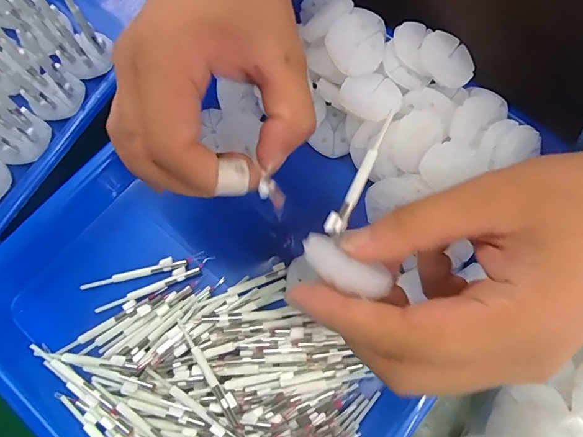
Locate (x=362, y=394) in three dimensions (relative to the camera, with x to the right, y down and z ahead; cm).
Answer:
(4.2, 10.4, 23.6)

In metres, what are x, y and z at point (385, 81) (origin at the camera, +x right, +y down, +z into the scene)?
(0.061, -0.089, 0.259)

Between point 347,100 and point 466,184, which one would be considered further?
point 347,100

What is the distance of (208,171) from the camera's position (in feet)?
0.566

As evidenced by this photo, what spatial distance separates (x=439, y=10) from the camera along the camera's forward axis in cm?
25.3

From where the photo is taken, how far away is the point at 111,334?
0.807ft

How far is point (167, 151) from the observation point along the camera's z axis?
6.50 inches

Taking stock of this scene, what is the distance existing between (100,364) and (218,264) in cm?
8.8

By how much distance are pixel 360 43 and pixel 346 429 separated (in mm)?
232

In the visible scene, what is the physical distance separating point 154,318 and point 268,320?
0.229 feet

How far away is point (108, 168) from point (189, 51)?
0.133 metres

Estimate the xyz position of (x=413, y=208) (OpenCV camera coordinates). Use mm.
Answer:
(49, -4, 162)

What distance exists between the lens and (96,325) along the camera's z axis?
0.815 feet

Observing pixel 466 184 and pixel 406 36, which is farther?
pixel 406 36

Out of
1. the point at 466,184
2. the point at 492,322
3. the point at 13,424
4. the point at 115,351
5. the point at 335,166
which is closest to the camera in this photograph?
the point at 492,322

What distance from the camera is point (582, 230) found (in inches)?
5.46

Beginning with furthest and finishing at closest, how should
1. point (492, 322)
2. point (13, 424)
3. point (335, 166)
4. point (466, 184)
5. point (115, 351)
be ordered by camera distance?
point (13, 424) > point (335, 166) > point (115, 351) > point (466, 184) > point (492, 322)

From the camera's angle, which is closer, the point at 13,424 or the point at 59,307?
the point at 59,307

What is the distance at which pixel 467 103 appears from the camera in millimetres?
246

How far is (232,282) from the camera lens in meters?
0.255

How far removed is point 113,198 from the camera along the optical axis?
0.273 meters

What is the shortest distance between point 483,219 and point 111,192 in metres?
0.228

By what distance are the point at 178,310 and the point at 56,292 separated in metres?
0.082
